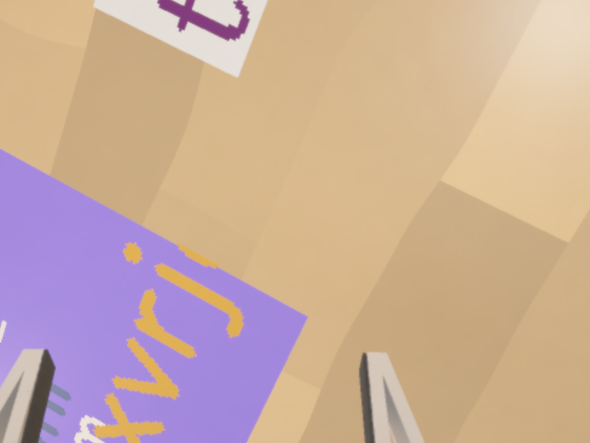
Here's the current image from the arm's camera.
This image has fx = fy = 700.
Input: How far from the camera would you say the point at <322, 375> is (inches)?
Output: 6.9 inches
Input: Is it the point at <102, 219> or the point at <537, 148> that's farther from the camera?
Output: The point at <102, 219>
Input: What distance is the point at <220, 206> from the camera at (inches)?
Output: 6.8 inches
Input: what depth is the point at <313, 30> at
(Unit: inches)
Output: 6.1 inches
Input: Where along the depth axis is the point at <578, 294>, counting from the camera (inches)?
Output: 6.0 inches
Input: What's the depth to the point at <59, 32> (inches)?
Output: 6.8 inches
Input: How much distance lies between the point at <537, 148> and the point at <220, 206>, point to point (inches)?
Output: 2.9 inches
